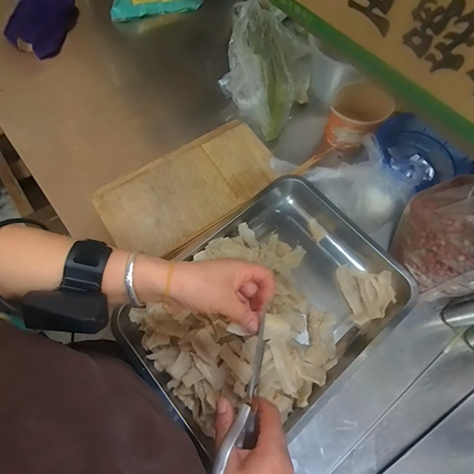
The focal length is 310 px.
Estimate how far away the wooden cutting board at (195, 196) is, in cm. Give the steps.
Edge pixels: (109, 234), (270, 152)
Real size ~ 33.3 cm
Apparent size = sqrt((270 - 109)**2 + (234 - 152)**2) = 181 px
Depth = focal length * real size / apparent size = 310 * 33.3 / 181 = 57.0 cm
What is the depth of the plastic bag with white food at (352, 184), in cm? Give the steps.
Edge pixels: (314, 167), (373, 232)
Real size ~ 15.8 cm
Apparent size = sqrt((373 - 314)**2 + (232 - 167)**2) = 88 px
Depth = focal length * real size / apparent size = 310 * 15.8 / 88 = 55.7 cm
